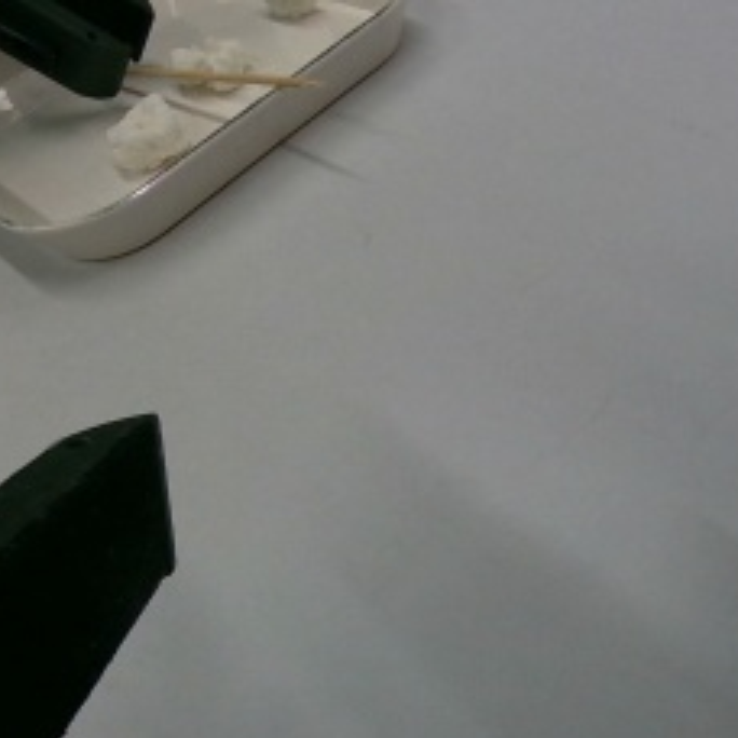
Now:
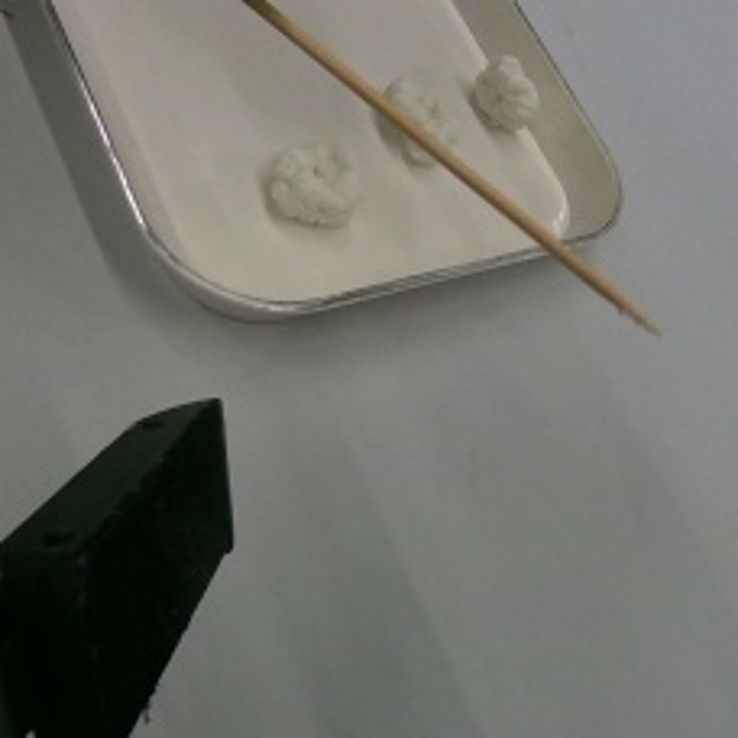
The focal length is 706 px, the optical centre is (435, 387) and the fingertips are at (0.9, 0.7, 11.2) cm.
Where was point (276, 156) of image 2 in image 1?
[108, 139]
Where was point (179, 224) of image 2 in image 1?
[37, 205]
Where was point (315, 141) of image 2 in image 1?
[130, 111]
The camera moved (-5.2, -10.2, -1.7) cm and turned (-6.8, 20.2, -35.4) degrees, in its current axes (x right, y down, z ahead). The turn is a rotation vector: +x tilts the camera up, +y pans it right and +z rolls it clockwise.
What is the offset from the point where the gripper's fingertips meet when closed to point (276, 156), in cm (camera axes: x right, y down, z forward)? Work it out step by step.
In image 1: (108, 139)
Lens distortion: small
With the camera's turn undone = (108, 139) rotated by (6.8, -20.2, 35.4) degrees = (36, -304)
Disparity in y = -304 - 156 = -460 px
Pixels from centre = -304 - 387 = -691 px
Depth = (focal length · move down - pixels from centre · move ahead) / disparity = (706 · (-10.2) - (-691) · (-1.7)) / (-460) = (-7201.2 - 1174.7) / (-460) = -8375.9 / (-460) = 18.2 cm
Right of the camera = (x - centre x) · depth / focal length = (276 - 435) · 18.2 / 706 = -4.1 cm
Down from the camera = (y - centre y) · depth / focal length = (156 - 387) · 18.2 / 706 = -6.0 cm
From the fingertips = (right, down, depth) - fingertips = (-4.1, -6.0, 18.2) - (0.9, 0.7, 11.2) = (-5.0, -6.7, 7.0) cm
Would the fingertips close on that exact spot? no
